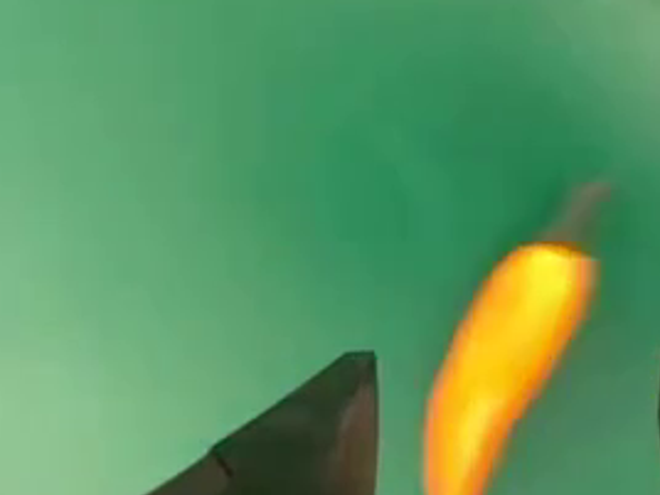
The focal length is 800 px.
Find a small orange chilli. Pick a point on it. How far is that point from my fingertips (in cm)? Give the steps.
Where the fingertips would meet: pixel (527, 385), depth ≈ 10.9 cm
Small orange chilli: pixel (503, 370), depth ≈ 13.5 cm
Ahead = object depth − fingertip depth = 13.5 − 10.9 = 2.6 cm
Right of the fingertips ≈ -0.1 cm
Down from the fingertips ≈ 0.2 cm
Straight-line distance = √(ahead² + right² + down²) = √(2.6² + (-0.1)² + 0.2²) = 2.6 cm
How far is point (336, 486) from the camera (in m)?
0.078
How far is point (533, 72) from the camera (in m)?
0.133
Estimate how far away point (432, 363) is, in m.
0.148
